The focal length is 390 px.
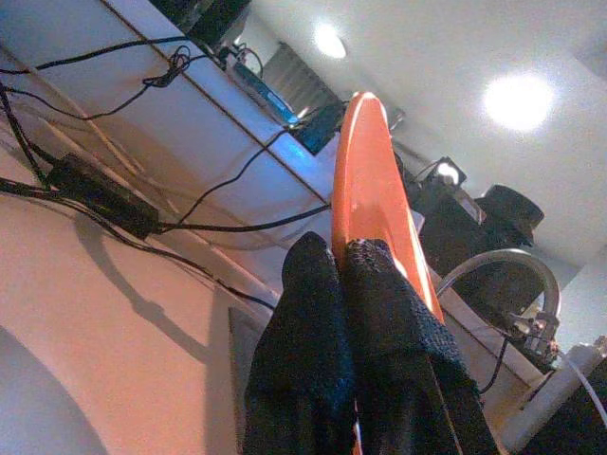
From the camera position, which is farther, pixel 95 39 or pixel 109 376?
pixel 95 39

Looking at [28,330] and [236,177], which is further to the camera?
[236,177]

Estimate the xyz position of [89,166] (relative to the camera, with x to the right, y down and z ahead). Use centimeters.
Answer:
(-27.9, -7.8, 47.9)

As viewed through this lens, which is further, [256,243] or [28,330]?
[256,243]

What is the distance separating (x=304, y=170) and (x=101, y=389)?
38.4 centimetres

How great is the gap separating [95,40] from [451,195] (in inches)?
25.93

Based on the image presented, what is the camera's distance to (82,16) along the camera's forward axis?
45.8 centimetres

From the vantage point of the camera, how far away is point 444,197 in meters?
0.771

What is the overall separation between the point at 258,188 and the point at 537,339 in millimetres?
412

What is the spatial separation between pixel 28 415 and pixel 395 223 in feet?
0.725

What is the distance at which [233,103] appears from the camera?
512 millimetres

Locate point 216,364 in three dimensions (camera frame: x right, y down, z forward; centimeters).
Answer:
(-9.3, 13.9, 38.2)

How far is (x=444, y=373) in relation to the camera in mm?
61

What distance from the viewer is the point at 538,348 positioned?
0.446m

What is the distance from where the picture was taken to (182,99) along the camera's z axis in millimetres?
509

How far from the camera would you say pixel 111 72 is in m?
0.482

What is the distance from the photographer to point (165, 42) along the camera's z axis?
1.539 ft
